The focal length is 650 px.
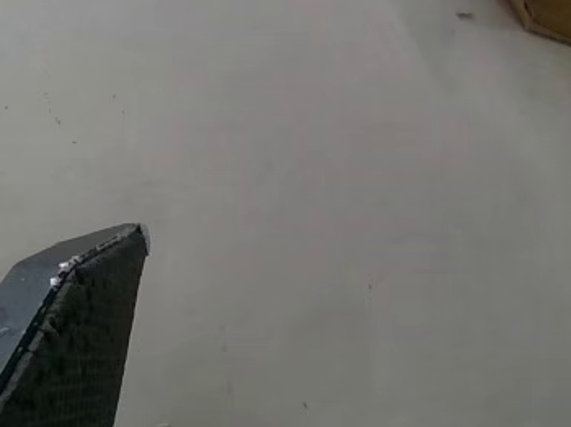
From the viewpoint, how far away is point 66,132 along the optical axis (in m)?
0.134

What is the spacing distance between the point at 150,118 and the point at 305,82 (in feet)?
0.134

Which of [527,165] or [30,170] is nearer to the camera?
[30,170]

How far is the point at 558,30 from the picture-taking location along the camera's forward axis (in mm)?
200

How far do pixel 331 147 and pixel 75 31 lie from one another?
64 mm

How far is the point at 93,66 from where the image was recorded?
0.465 feet

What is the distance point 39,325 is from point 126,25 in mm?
99

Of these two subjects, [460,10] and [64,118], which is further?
[460,10]

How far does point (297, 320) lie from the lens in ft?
0.450

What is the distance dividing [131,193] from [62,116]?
0.022m

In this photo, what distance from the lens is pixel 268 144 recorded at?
0.150 meters

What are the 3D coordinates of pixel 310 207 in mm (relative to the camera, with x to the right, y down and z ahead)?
(6, -1, 148)

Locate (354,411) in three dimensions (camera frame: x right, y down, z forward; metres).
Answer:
(0.014, 0.041, 0.134)

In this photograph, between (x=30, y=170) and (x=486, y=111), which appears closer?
(x=30, y=170)

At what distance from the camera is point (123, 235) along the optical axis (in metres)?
0.092

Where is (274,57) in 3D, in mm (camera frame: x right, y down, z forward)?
(-2, -39, 160)

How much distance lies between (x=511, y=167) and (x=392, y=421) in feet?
0.253

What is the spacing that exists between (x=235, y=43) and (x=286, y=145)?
0.095 ft

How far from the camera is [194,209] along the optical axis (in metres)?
0.138

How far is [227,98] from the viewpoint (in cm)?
15.1

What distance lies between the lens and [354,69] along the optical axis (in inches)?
6.61
